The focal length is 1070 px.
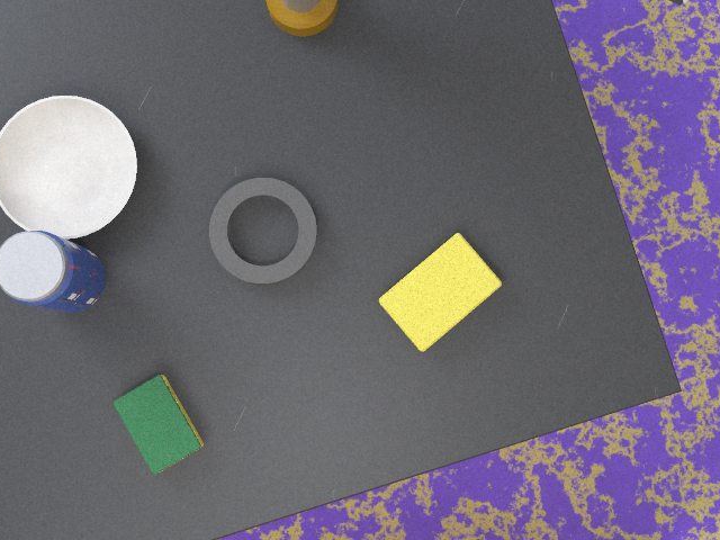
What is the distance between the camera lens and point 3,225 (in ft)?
3.83

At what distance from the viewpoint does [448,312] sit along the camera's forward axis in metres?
1.13

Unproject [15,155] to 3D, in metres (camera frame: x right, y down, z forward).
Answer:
(-0.369, -0.122, 1.160)

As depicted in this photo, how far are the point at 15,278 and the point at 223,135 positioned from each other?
0.934 feet

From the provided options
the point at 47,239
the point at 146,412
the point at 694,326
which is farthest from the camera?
the point at 694,326

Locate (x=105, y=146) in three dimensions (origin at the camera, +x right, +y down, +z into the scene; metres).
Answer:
(-0.276, -0.133, 1.169)

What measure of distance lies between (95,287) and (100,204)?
0.10 metres

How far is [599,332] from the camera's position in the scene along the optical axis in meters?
1.15

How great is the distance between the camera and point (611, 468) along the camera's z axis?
1780 millimetres

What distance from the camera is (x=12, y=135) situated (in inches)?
45.42

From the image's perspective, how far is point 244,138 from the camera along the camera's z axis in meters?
1.18

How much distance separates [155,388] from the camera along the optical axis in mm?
1125

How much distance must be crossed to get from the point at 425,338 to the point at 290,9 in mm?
379

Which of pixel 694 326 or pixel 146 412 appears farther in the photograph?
pixel 694 326

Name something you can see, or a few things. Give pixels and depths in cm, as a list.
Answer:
- sponge [440, 293]: 113.1 cm
- jar [48, 271]: 101.0 cm
- bowl [63, 167]: 116.9 cm

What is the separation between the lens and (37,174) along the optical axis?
1.17 m

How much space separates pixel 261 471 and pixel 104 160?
37.6 cm

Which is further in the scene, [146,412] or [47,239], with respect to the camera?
[146,412]
